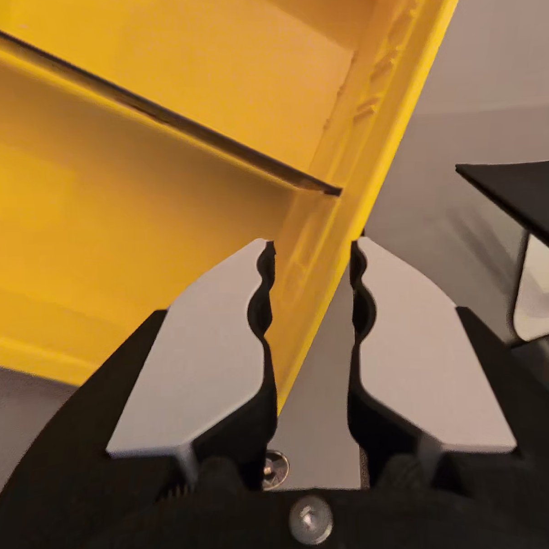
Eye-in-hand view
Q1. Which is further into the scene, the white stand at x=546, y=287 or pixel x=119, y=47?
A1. The white stand at x=546, y=287 is more distant.

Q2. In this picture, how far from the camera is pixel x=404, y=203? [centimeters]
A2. Pixel x=404, y=203 sits about 28.8 cm away.

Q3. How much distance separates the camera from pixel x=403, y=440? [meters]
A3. Roughly 0.065 m from the viewpoint.

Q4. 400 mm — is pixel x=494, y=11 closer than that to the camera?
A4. yes

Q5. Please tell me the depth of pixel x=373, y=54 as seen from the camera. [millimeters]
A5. About 198 mm from the camera.

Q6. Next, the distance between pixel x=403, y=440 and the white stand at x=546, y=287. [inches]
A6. I get 13.6 in.

